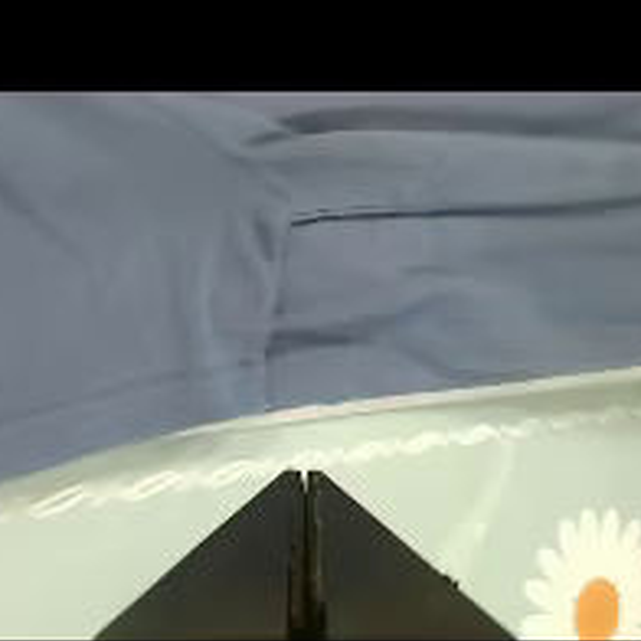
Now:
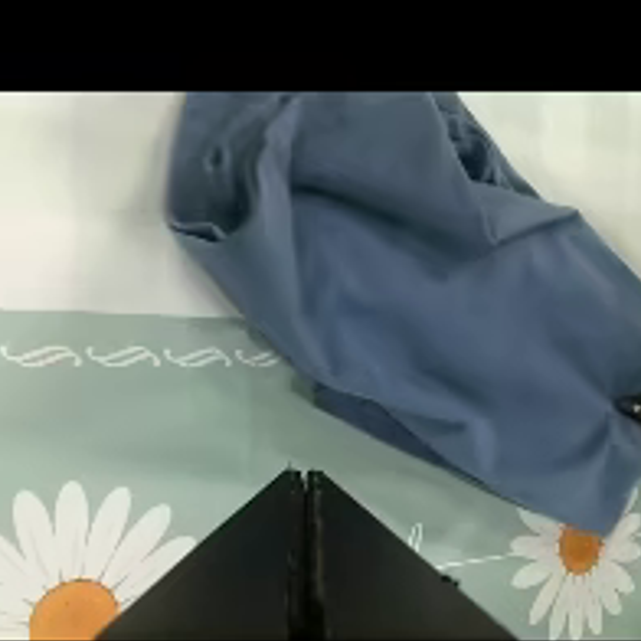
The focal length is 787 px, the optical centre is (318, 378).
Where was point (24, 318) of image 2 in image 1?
out of view
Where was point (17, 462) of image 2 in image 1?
out of view
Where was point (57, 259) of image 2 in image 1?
out of view
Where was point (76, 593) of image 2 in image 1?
out of view
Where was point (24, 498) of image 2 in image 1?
out of view
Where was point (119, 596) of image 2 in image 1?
out of view
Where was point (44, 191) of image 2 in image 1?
out of view
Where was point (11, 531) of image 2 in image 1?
out of view
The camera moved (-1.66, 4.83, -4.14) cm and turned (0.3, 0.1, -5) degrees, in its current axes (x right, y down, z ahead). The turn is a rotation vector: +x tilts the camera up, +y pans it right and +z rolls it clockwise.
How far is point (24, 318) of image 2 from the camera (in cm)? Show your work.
Match in image 1: out of view, so can't triangulate
Depth by eye ≈ 31.8 cm
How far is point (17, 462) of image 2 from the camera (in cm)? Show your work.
Match in image 1: out of view, so can't triangulate
Depth by eye ≈ 31.6 cm
